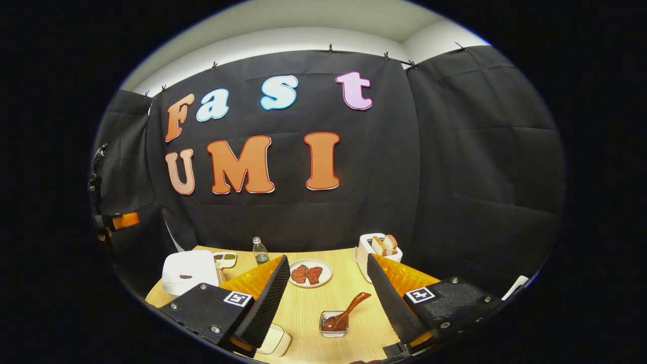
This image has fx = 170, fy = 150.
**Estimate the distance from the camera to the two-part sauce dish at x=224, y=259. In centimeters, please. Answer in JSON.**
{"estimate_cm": 65.0}

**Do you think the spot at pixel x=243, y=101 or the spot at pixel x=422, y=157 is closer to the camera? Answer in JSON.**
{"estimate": "spot at pixel x=243, y=101"}

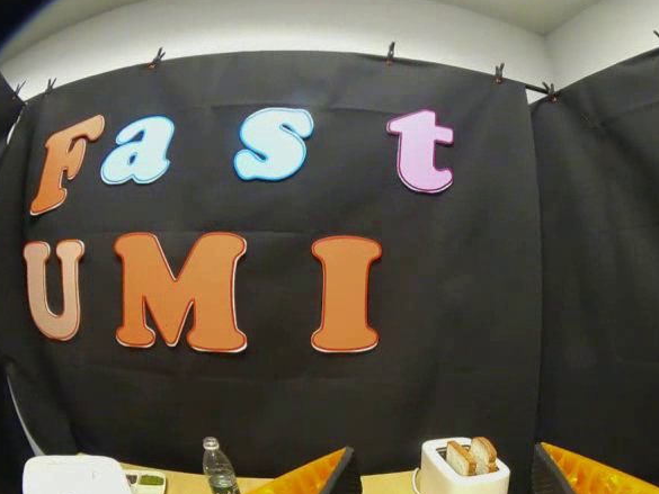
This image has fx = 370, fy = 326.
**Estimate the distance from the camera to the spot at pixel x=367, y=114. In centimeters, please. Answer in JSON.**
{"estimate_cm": 92.9}

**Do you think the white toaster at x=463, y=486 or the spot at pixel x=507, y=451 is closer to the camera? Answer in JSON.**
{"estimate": "white toaster at x=463, y=486"}

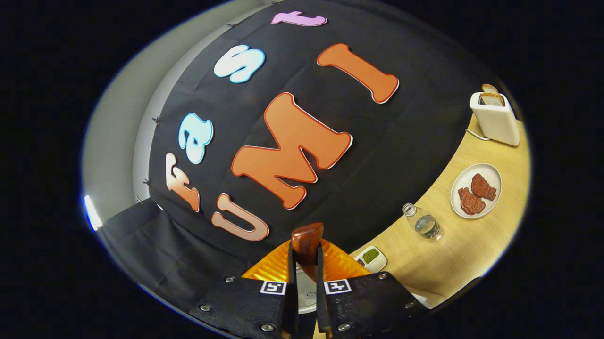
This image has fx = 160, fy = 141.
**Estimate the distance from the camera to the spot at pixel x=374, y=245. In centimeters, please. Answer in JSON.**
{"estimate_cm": 52.9}

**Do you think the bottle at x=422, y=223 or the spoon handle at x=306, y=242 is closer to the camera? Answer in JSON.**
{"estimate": "spoon handle"}

